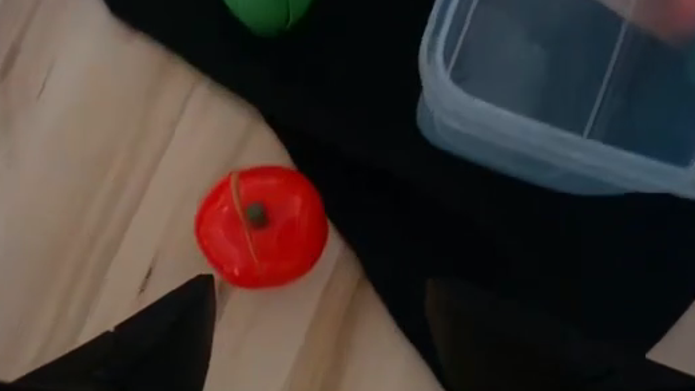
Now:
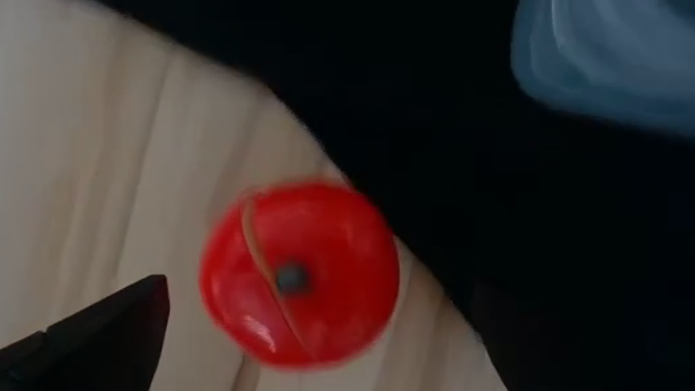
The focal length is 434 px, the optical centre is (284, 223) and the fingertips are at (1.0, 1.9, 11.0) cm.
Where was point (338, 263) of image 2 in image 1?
[288, 215]
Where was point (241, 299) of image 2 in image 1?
[221, 233]
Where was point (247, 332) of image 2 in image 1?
[221, 257]
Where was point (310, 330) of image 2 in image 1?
[263, 256]
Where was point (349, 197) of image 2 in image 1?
[301, 180]
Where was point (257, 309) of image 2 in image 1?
[230, 241]
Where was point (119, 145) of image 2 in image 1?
[147, 138]
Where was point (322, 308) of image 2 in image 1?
[273, 243]
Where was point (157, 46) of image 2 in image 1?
[188, 75]
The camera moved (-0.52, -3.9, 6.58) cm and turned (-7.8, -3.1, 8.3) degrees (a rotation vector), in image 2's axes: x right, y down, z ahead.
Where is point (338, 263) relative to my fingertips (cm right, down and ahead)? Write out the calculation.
Match in image 1: (288, 215)
Lens distortion: small
With the camera's turn undone = (288, 215) rotated by (7.8, 3.1, -8.3) degrees = (306, 153)
Parallax in y = 153 - 263 = -110 px
Pixels from centre = 153 - 223 = -70 px
Depth = (focal length · move down - pixels from centre · move ahead) / parallax = (434 · (-3.9) - (-70) · 6.58) / (-110) = (-1692.6 - (-460.6)) / (-110) = -1232 / (-110) = 11.2 cm
Right of the camera = (x - centre x) · depth / focal length = (338 - 284) · 11.2 / 434 = 1.4 cm
Down from the camera = (y - centre y) · depth / focal length = (263 - 223) · 11.2 / 434 = 1.0 cm
From the fingertips = (right, down, depth) - fingertips = (1.4, 1.0, 11.2) - (1.0, 1.9, 11.0) = (0.4, -0.9, 0.2) cm
Between the fingers? maybe
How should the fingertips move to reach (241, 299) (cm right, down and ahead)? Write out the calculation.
Match in image 1: (221, 233)
Lens distortion: small
With the camera's turn undone = (221, 233) rotated by (7.8, 3.1, -8.3) degrees = (242, 181)
Parallax in y = 181 - 299 = -118 px
Pixels from centre = 181 - 223 = -42 px
Depth = (focal length · move down - pixels from centre · move ahead) / parallax = (434 · (-3.9) - (-42) · 6.58) / (-118) = (-1692.6 - (-276.36)) / (-118) = -1416.24 / (-118) = 12.0 cm
Right of the camera = (x - centre x) · depth / focal length = (241 - 284) · 12.0 / 434 = -1.2 cm
Down from the camera = (y - centre y) · depth / focal length = (299 - 223) · 12.0 / 434 = 2.1 cm
From the fingertips = (right, down, depth) - fingertips = (-1.2, 2.1, 12.0) - (1.0, 1.9, 11.0) = (-2.2, 0.2, 1.0) cm
Between the fingers? maybe
